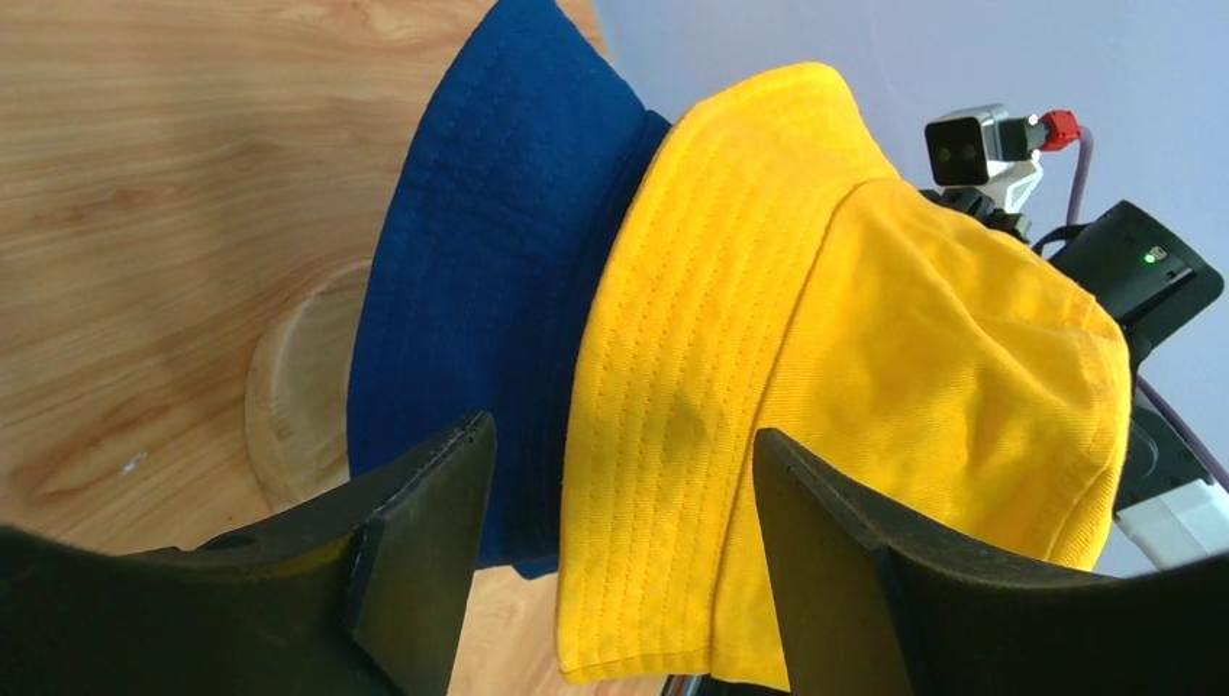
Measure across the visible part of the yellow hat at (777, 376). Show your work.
Physical span: about 14.3 cm
Edge pixels: (578, 367), (1129, 393)
Span in the image = sqrt((1129 - 578)^2 + (393 - 367)^2) = 552 px
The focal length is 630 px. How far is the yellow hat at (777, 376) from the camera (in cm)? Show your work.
Depth = focal length * physical span / span in the image = 630 * 14.3 / 552 = 16.3 cm
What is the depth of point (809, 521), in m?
0.100
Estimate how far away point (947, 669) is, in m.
0.060
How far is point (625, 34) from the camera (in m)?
0.688
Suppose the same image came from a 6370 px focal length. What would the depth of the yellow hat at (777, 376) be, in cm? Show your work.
Depth = focal length * physical span / span in the image = 6370 * 14.3 / 552 = 165.0 cm
